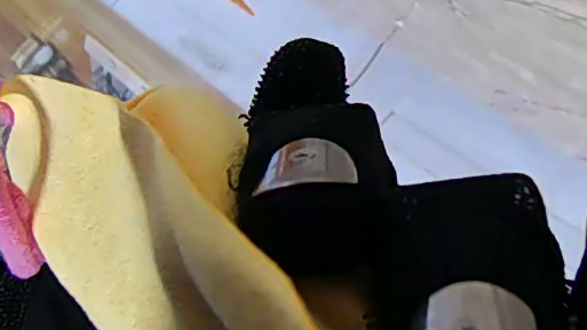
Prompt: Based on this photo, what's the distance between point (514,162) and point (469,12), in mm?
Response: 187

Prompt: Based on this photo, what's the distance between point (357,48) and point (496,158), in mm?
Response: 172

Prompt: Based on this photo, what's the distance between point (433,143) and point (103,28), in mm?
Response: 441

Prompt: Looking at this photo, what's the depth of point (358,24), in mm?
Response: 534

